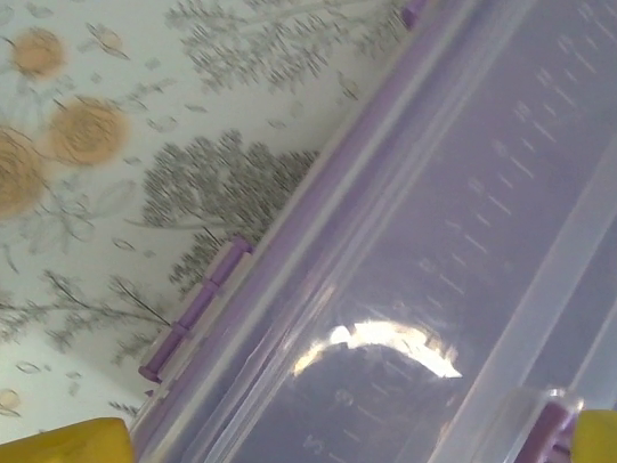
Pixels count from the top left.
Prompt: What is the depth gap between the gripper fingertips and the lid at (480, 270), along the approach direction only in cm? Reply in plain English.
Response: It's 13.7 cm.

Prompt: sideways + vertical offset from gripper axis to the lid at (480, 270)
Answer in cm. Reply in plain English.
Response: You'd move 6.8 cm to the right and 2.6 cm down.

